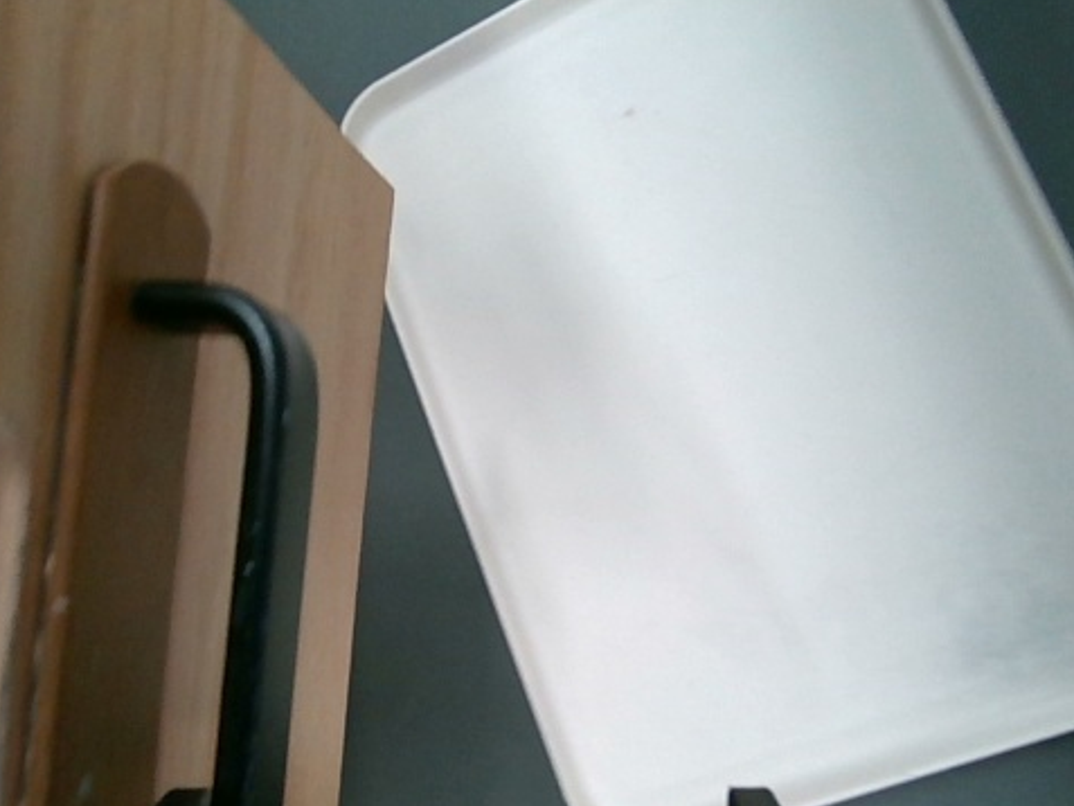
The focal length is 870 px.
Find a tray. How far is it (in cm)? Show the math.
Location: (834, 521)
Endpoints: (452, 484), (1072, 263)
Apparent size = √((1072 - 452)² + (484 - 263)²) = 658 px
Physical size ≈ 25.9 cm
Depth = focal length · physical size / apparent size = 870 · 25.9 / 658 = 34.2 cm
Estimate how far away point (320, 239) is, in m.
0.214
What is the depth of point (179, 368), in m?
0.162
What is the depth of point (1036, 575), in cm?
32.0
